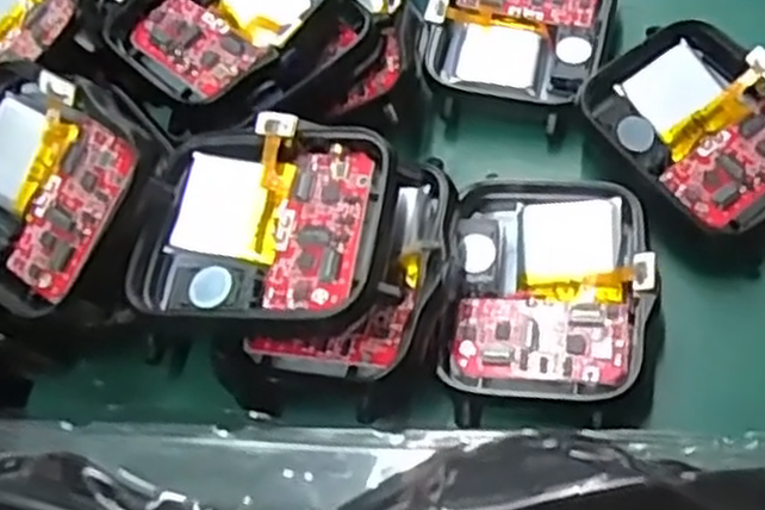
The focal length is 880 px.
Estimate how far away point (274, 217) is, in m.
0.144
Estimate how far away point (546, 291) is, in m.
0.152
